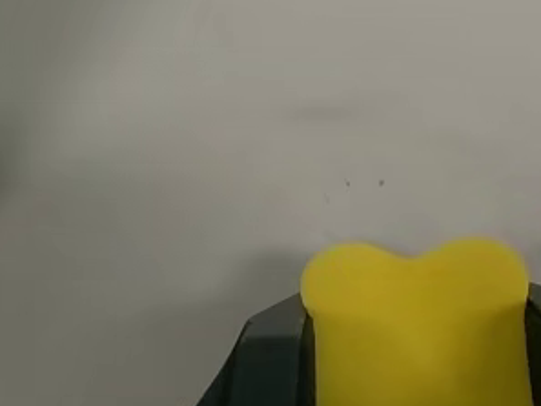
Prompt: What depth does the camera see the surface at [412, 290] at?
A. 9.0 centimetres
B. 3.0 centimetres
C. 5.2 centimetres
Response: A.

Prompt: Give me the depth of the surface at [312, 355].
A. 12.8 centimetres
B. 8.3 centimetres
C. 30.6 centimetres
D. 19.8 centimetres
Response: B.

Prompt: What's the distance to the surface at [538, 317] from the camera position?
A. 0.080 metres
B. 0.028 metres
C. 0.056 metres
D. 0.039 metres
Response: A.

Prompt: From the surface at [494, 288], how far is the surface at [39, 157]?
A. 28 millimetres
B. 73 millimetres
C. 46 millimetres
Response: B.

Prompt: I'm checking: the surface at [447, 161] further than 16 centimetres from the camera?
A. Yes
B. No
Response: B.

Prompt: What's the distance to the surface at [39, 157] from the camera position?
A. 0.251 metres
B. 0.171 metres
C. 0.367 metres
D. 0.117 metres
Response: D.

